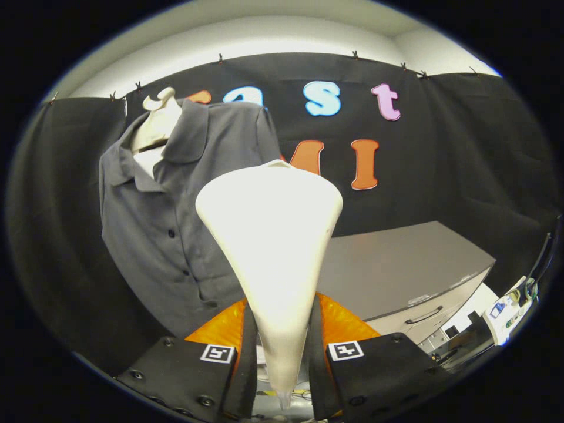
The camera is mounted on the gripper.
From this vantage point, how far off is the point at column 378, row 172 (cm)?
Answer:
89 cm
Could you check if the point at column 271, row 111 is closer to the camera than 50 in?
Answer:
yes
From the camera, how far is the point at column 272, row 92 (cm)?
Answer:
71 cm
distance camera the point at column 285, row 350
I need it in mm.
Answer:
103 mm
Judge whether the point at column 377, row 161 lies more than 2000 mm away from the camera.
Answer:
no
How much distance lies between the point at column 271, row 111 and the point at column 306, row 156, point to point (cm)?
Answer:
29 cm
